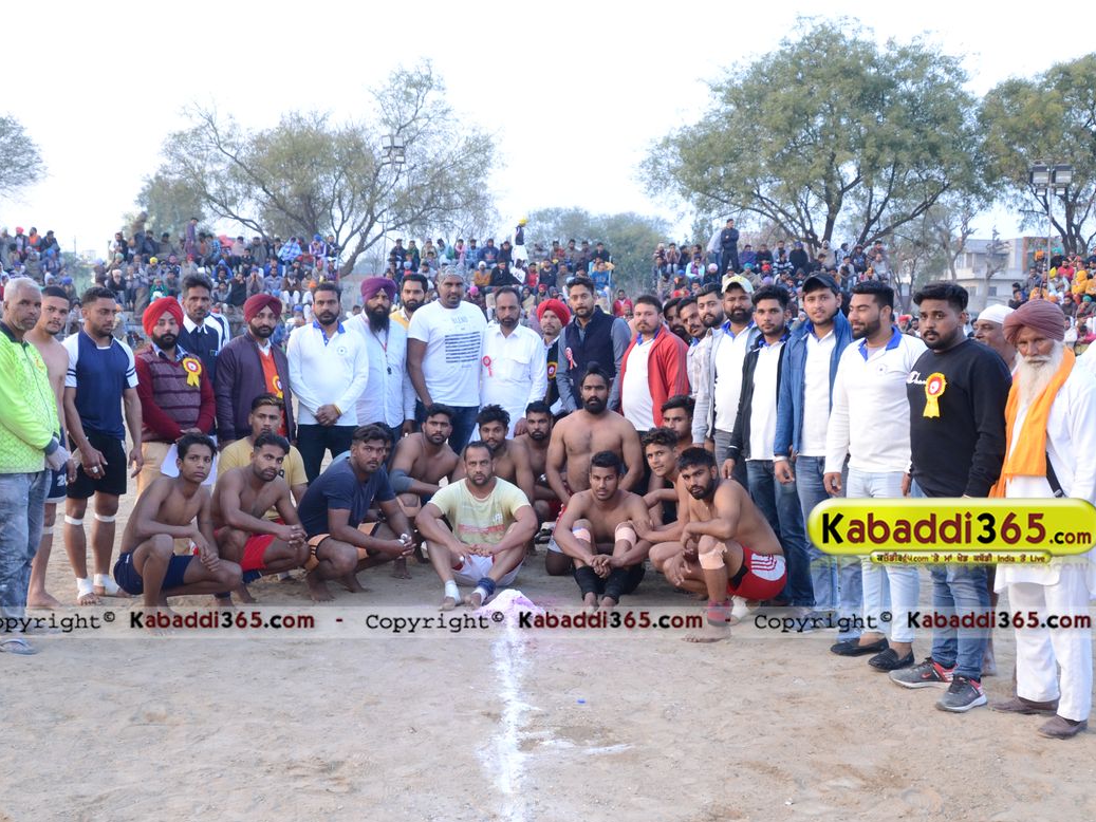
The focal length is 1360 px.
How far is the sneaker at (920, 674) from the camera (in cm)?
592.9
